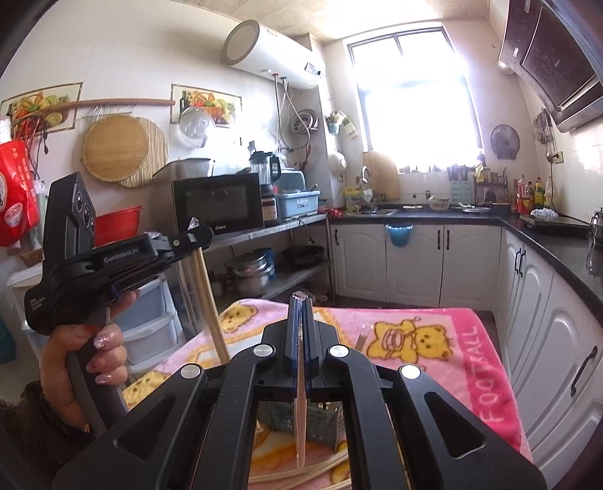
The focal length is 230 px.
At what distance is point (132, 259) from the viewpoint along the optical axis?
121 millimetres

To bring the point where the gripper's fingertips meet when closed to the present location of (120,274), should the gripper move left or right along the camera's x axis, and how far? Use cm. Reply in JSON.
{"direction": "left", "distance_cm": 12.6}

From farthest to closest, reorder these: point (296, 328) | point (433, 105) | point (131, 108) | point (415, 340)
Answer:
1. point (433, 105)
2. point (131, 108)
3. point (415, 340)
4. point (296, 328)

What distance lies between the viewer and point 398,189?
6.202 ft

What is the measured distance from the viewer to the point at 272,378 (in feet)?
0.233

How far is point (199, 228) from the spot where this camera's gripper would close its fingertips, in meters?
0.125

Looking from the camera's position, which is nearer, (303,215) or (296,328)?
(296,328)

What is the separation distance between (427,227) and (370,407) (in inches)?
59.34

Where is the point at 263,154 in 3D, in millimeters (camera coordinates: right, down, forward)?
(-204, -533, 1239)

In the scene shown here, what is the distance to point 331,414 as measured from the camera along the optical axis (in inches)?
8.99

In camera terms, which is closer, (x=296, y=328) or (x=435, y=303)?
(x=296, y=328)

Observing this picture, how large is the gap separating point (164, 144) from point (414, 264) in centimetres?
172.0

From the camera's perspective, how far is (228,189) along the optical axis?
3.091 feet

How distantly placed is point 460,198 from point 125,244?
205.5cm

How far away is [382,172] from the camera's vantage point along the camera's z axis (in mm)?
1898

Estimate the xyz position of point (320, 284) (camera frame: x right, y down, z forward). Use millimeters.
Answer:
(172, 293, 1867)

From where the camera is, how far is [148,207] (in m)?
1.006

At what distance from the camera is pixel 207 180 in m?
0.882

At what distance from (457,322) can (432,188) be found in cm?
156.3

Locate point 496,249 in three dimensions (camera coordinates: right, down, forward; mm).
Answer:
(1232, 8, 1054)

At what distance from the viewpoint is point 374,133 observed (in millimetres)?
1979

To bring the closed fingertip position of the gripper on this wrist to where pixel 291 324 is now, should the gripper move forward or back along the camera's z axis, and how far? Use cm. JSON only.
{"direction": "back", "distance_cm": 3.1}

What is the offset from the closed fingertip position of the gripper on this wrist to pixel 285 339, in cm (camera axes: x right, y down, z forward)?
(-0.7, 0.2, -3.8)

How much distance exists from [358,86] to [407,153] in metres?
0.911

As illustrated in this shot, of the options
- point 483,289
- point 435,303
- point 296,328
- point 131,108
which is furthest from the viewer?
point 435,303

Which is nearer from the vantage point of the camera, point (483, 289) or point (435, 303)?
point (483, 289)

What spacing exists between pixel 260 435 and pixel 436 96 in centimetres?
249.4
